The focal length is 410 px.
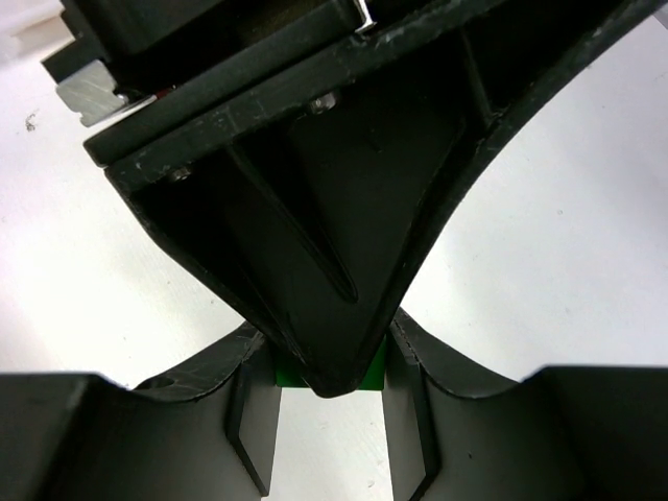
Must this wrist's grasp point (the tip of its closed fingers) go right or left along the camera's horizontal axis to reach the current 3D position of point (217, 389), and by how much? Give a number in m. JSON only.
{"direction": "left", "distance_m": 0.019}

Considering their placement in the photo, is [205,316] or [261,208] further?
[205,316]

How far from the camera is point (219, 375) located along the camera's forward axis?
80 mm

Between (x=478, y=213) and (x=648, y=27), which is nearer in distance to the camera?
(x=478, y=213)

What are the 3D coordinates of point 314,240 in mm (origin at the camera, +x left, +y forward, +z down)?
(3, 84, -2)

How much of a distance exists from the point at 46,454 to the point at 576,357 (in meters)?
0.367

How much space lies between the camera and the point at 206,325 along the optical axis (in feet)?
1.065

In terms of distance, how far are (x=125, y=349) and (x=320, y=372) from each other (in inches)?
10.43

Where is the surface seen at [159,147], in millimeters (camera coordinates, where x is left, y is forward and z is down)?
(27, 64, -16)

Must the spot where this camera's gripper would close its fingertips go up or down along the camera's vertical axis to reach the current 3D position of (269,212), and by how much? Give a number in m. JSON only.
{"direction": "up", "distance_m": 0.028}

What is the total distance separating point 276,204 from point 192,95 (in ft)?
0.077

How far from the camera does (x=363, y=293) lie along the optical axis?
95mm

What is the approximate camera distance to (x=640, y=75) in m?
0.382

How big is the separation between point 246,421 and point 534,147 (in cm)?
36.4

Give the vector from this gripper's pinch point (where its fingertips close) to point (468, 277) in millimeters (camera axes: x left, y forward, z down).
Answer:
(-113, 187, 2)

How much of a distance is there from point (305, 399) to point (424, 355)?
0.244 m

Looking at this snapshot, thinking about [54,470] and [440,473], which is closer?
[54,470]

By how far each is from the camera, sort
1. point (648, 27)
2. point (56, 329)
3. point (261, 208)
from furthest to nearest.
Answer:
point (648, 27) → point (56, 329) → point (261, 208)

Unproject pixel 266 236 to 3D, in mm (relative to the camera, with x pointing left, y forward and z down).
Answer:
(13, 87, -3)

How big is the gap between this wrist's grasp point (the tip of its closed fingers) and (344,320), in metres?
0.049

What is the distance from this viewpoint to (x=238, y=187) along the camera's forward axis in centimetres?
8.2

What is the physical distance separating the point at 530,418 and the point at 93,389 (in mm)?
42

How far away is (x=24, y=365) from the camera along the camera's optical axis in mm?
315

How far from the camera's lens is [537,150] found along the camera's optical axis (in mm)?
363

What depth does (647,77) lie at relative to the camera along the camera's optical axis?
38.1 cm

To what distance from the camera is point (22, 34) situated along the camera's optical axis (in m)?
0.381

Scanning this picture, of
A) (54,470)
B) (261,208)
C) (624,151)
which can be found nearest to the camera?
(54,470)
